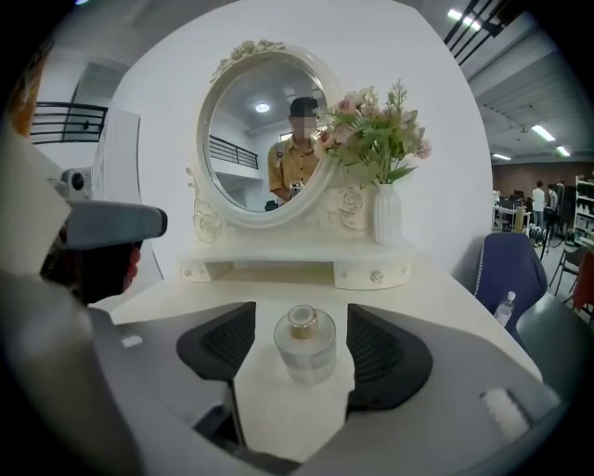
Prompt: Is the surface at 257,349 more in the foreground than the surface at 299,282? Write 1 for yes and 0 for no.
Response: 1

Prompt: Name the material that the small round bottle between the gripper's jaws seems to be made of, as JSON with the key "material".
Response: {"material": "glass"}

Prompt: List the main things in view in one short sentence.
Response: A gripper, a small glass bottle, a white dressing table with an oval mirror, a vase of flowers and a dark blue chair are in view.

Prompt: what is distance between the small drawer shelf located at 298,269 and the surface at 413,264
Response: It comes to 32.5 cm.

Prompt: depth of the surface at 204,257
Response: Close to 36.0 cm.

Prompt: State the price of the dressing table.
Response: Can't tell from the photo.

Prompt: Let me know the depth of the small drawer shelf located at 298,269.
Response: The depth is 42.0 cm.

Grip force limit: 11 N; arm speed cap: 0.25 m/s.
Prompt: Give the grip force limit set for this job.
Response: 11 N

